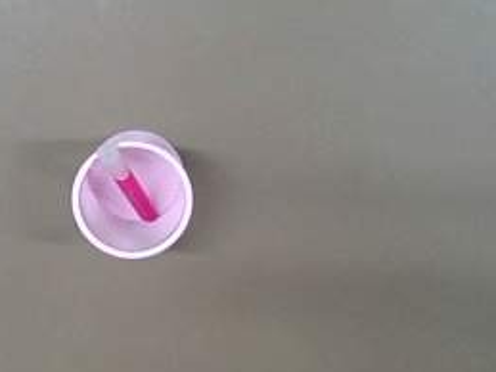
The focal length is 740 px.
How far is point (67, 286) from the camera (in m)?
0.67
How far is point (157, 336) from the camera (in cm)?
67.3
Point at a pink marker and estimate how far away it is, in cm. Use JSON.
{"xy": [110, 158], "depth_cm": 60.4}
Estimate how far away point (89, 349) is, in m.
0.68
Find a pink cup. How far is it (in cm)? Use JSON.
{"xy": [106, 217], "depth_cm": 61.4}
